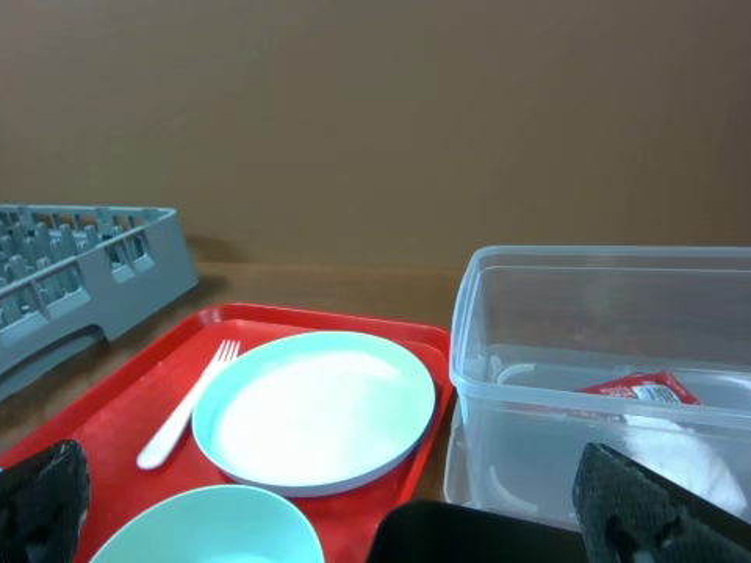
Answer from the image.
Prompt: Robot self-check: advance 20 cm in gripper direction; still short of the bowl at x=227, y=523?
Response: No

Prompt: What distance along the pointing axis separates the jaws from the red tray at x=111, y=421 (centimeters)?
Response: The red tray at x=111, y=421: 26.1 cm.

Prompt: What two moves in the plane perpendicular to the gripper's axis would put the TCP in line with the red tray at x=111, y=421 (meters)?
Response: Move the gripper 0.185 m to the left and 0.211 m down.

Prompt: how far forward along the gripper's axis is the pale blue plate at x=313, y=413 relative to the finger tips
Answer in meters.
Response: About 0.245 m, forward only.

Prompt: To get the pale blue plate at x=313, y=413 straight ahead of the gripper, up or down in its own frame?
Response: The gripper should go down.

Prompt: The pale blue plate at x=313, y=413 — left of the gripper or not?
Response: Yes

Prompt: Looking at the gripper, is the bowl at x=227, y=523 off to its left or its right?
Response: That's left.

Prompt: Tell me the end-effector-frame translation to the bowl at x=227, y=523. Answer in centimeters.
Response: Using the gripper's own axes, the move from the fingertips to the bowl at x=227, y=523 is 5.8 cm to the left, 16.6 cm down and 12.5 cm forward.

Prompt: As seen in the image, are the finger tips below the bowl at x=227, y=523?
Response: No.

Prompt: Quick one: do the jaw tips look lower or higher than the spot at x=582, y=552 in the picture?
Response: In the picture, the jaw tips appear higher than the spot at x=582, y=552.

